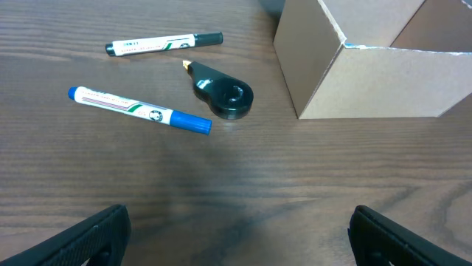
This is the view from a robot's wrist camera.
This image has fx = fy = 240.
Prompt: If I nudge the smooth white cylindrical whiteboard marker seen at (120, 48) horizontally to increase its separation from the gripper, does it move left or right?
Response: left

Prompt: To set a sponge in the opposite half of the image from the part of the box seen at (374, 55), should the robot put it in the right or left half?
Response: left

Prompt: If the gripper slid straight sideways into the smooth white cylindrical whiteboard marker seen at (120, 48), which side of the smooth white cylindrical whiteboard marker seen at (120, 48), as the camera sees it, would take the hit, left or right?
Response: right

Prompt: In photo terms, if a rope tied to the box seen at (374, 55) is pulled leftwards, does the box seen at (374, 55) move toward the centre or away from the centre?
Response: toward the centre

